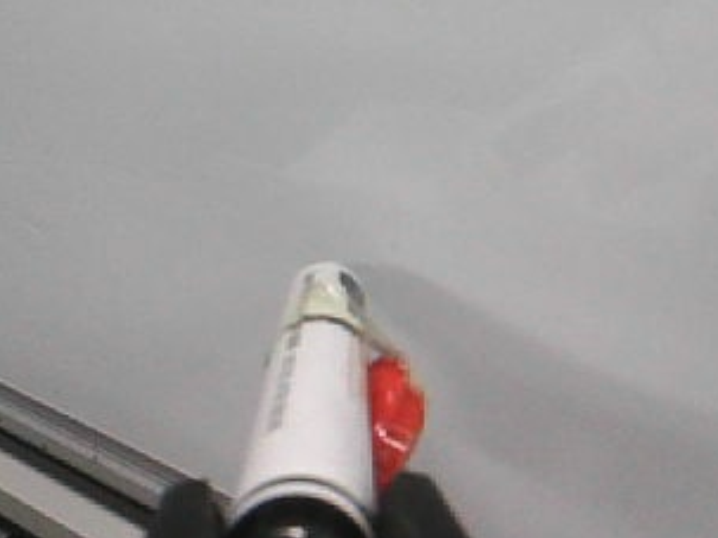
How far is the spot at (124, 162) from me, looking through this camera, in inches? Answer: I'd say 11.3 in.
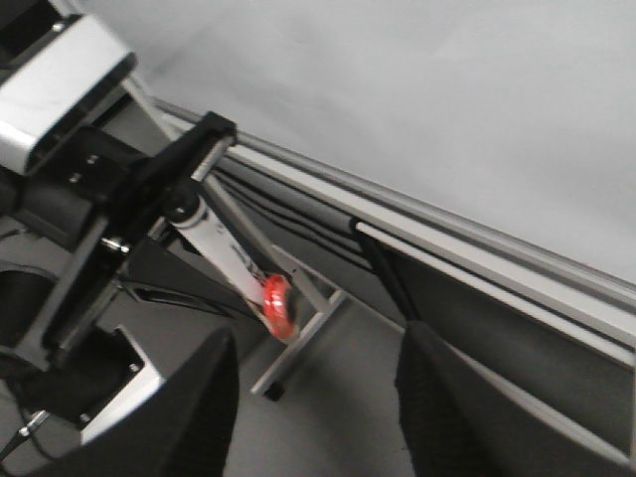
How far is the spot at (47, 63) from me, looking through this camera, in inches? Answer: I'd say 6.9 in.
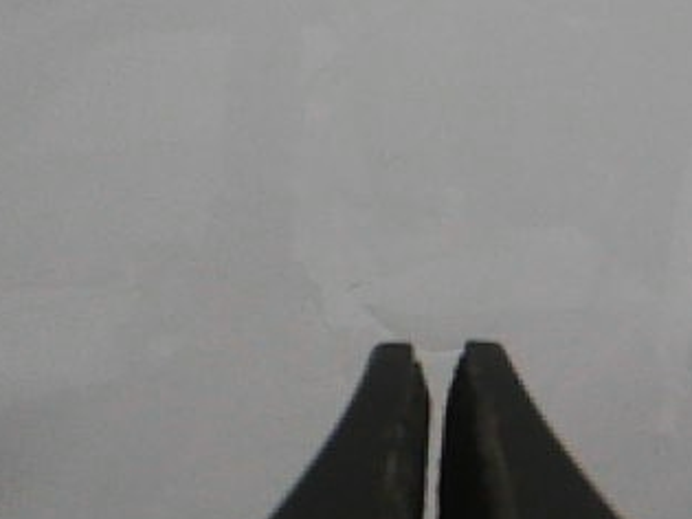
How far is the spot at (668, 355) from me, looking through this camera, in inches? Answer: I'd say 11.4 in.
